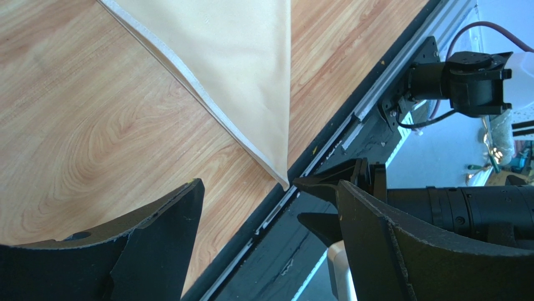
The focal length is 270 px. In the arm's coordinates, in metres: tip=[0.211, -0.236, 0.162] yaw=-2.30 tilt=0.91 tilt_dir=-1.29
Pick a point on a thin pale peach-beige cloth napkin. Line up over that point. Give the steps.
Thin pale peach-beige cloth napkin: at (217, 40)
Spot straight below the gripper: (184, 152)
Error right in the image ≈ 0.038 m
Error up in the image ≈ 0.114 m
Image right, in the arm's axes = (cos(yaw), sin(yaw)) = (cos(-2.30), sin(-2.30)) = (-0.666, -0.746)
Image up, in the arm's axes = (-sin(yaw), cos(yaw)) = (0.746, -0.666)
Move = error right × image right + error up × image up = 0.038 × (-0.666, -0.746) + 0.114 × (0.746, -0.666) = (0.060, -0.104) m
Goal = tip + move = (0.211, -0.236) + (0.060, -0.104) = (0.271, -0.340) m
Length of the move = √(0.060² + (-0.104)²) = 0.120 m
Already lined up (within 0.02 m)? 0.120 ≥ 0.02, so no
